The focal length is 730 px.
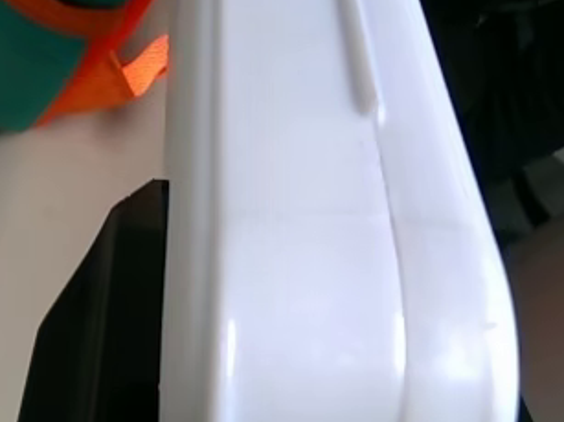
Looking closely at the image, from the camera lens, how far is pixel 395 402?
2.72 inches

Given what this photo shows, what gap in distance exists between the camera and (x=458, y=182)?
8.3 cm

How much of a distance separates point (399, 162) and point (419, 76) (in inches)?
0.56

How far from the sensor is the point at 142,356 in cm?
8.0

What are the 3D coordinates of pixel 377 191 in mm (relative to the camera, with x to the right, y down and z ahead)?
(10, -2, 79)

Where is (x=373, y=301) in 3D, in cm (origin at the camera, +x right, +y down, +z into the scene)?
(0.9, 0.9, 7.2)

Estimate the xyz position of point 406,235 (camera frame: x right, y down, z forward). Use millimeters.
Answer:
(13, 2, 77)

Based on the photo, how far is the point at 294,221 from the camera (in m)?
0.07

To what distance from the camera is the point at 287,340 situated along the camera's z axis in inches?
2.69

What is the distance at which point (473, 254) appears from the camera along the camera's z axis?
77mm

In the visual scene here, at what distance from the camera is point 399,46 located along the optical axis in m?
0.09

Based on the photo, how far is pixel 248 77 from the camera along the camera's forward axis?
8.5cm

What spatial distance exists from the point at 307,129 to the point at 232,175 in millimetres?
11

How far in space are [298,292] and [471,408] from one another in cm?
1.9

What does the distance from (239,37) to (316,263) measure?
32 millimetres

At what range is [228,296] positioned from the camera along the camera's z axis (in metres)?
0.07
